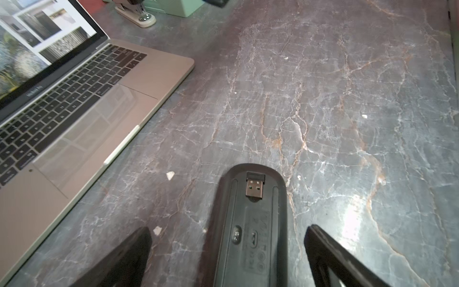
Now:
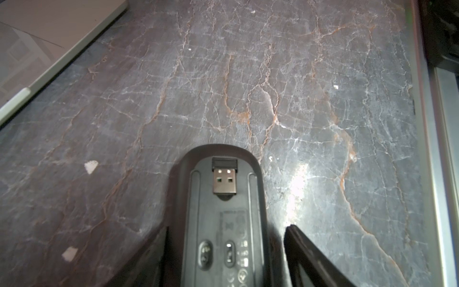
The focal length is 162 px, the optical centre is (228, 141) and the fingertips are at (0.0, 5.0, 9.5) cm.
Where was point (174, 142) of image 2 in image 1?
[223, 161]
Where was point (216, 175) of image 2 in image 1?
[248, 184]
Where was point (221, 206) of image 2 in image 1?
[250, 206]
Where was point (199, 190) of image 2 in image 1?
[236, 192]
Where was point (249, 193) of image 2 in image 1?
[272, 200]
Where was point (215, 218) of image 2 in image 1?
[246, 213]
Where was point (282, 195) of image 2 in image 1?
[309, 208]
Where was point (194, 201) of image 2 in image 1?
[232, 199]
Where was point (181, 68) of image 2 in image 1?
[229, 107]
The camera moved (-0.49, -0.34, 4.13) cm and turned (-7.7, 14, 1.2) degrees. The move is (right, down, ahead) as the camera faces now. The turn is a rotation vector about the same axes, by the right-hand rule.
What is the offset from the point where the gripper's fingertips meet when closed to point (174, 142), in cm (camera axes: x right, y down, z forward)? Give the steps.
In image 1: (223, 161)
Lens distortion: small
With the camera's turn undone = (223, 161) rotated by (7.7, -14, -1.2) degrees = (183, 140)
Parallax in x = 183 - 174 = 9 px, too small to triangulate
Depth by eye ≈ 12.3 cm
Right of the camera = (x - centre x) · depth / focal length = (174 - 228) · 12.3 / 162 = -4.1 cm
Down from the camera = (y - centre y) · depth / focal length = (142 - 141) · 12.3 / 162 = 0.1 cm
Offset = (right, down, depth) - fingertips = (-4.1, 0.1, 12.3) - (0.0, 5.0, 9.5) = (-4.1, -4.9, 2.8) cm
Between the fingers? no
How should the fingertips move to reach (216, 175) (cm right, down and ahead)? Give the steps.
In image 1: (248, 184)
Lens distortion: small, but non-square pixels can throw off triangulation
Depth by eye ≈ 9.0 cm
Right of the camera ≈ -0.6 cm
Down from the camera ≈ 1.7 cm
Offset = (right, down, depth) - fingertips = (-0.6, 1.7, 9.0) - (0.0, 5.0, 9.5) = (-0.6, -3.3, -0.5) cm
Between the fingers? no
